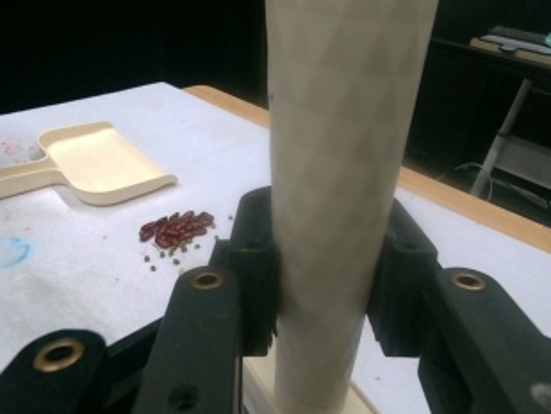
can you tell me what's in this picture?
a black gripper is holding a cream textured handle over a white table, with a cream dustpan and a small pile of dark red beans and little bits nearby.
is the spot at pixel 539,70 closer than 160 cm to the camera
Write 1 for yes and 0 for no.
1
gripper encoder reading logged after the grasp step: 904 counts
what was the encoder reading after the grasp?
904 counts
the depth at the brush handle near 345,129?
6.1 cm
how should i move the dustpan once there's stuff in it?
lift it by its handle and keep it level so nothing spills out.
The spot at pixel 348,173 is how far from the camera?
6.6 cm
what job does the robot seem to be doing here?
sweeping up spilled beans
